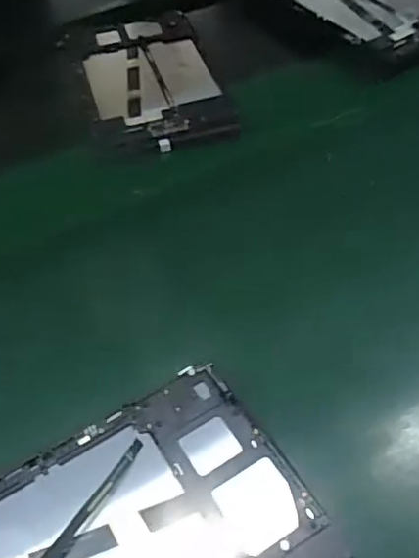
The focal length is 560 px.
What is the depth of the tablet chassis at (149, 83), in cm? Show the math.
Opposite edges: (112, 24), (167, 153)
True size ≈ 15.6 cm
Size in the image = √((167 − 112)² + (153 − 24)²) = 140 px
Depth = focal length × true size / size in the image = 560 × 15.6 / 140 = 62.4 cm
